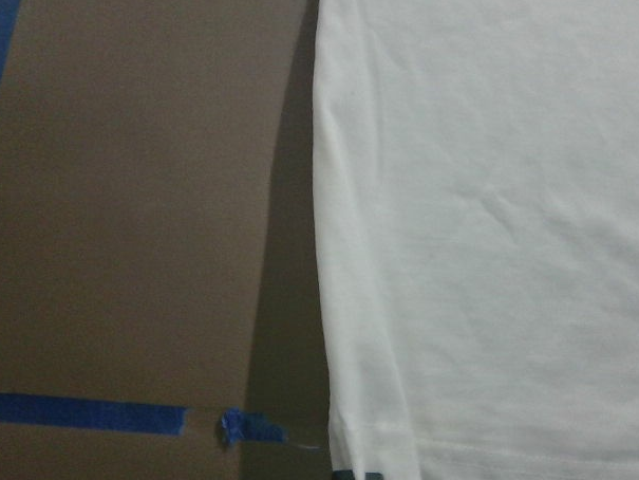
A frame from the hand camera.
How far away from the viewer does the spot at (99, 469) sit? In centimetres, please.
It's 17.4 cm away.
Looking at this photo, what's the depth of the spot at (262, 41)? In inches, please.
The camera is 8.2 in from the spot at (262, 41).
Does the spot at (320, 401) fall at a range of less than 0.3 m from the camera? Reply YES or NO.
YES.
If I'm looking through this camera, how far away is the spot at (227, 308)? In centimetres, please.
Looks like 18.9 cm.
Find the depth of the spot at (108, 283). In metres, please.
Its depth is about 0.184 m.
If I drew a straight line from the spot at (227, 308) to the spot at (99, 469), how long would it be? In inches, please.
Estimated: 2.8 in.
